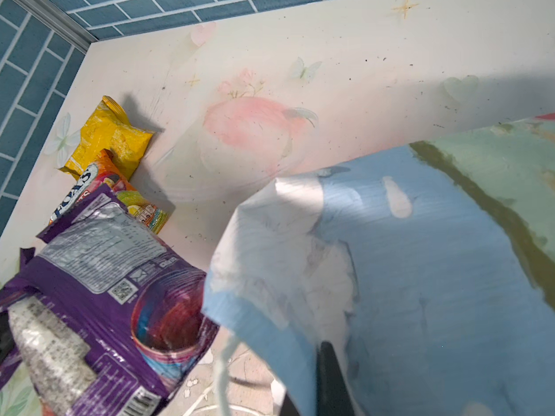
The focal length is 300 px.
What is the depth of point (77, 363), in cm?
14.5
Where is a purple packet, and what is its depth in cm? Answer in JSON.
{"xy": [112, 328], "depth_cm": 15.2}
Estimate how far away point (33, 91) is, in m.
0.583
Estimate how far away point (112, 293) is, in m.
0.162
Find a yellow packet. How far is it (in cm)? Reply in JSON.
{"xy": [109, 131], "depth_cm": 41.8}
